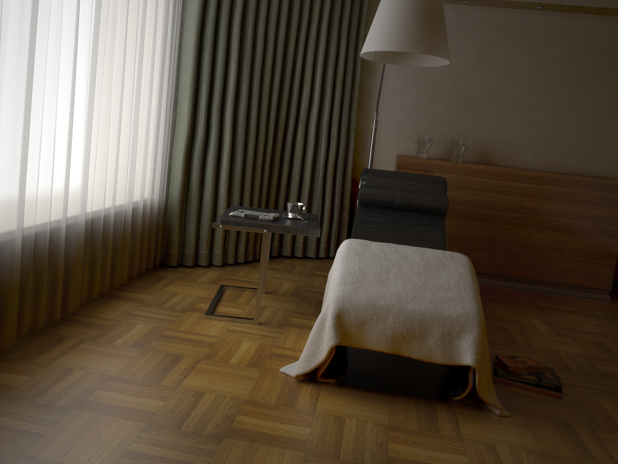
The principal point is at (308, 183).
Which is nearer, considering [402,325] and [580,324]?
[402,325]

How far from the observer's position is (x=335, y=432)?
1803 millimetres

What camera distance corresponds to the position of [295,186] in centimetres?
413

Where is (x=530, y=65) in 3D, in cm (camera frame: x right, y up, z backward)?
(179, 96, -432)

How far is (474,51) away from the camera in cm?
437

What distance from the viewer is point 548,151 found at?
4.35 metres

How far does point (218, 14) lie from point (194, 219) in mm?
1370

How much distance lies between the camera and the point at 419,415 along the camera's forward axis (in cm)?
198

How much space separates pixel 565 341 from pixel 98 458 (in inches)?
98.4

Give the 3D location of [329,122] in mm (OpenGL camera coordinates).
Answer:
(158, 482, -4176)

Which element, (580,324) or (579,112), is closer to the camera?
(580,324)

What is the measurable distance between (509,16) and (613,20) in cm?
79

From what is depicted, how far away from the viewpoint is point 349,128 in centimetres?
433

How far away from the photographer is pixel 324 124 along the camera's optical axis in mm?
4167

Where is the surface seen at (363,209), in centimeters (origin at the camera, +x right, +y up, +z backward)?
(35, -17, -344)

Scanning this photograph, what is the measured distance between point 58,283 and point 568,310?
3137 mm

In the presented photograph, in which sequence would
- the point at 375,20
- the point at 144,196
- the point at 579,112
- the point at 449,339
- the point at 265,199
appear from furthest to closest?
the point at 579,112 > the point at 265,199 > the point at 144,196 > the point at 375,20 > the point at 449,339

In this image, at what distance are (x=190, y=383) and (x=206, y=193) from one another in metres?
1.75

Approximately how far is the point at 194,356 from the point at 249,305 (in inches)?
29.4

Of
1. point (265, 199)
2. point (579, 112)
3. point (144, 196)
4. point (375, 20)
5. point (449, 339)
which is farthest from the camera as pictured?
point (579, 112)

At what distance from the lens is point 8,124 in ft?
6.54

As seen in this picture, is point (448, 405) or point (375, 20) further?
point (375, 20)

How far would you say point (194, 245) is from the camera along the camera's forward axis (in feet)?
11.8
